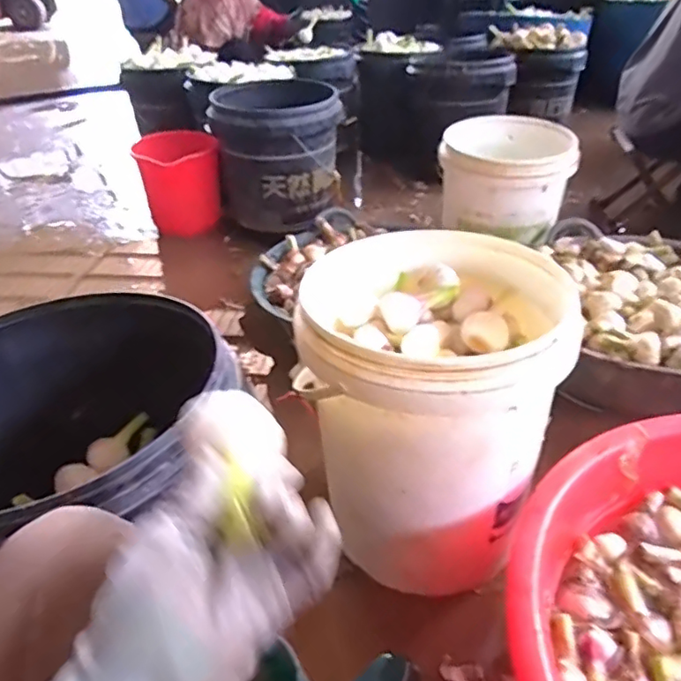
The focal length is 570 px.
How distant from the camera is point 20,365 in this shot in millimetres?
673

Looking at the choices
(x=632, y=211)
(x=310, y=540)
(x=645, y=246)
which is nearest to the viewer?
(x=310, y=540)

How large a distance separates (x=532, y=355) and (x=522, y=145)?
39.83 inches

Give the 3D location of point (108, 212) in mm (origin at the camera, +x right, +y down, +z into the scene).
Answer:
(-733, -406, 1812)

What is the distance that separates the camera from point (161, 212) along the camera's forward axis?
165.9cm

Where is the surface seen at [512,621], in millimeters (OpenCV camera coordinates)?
(157, 256, 522)

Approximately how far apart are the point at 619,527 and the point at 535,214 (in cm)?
73.4

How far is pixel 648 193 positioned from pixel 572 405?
89.5 centimetres

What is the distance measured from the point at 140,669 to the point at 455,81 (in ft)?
5.93

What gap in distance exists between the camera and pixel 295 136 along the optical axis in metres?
1.42

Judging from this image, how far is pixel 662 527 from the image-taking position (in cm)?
69.8

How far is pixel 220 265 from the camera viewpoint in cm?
162.7

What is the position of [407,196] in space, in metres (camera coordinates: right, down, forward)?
(0.216, -0.463, 1.835)

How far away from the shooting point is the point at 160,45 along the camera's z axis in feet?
6.36

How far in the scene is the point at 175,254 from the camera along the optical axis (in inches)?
66.60

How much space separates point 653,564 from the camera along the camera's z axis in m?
0.66

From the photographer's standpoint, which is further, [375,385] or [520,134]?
[520,134]

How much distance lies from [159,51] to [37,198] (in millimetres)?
655

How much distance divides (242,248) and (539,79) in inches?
46.30

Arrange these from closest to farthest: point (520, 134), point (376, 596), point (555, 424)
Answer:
point (376, 596), point (555, 424), point (520, 134)

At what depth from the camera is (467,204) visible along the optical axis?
1.27 metres

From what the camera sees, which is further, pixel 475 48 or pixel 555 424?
pixel 475 48

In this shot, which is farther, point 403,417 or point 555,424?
point 555,424
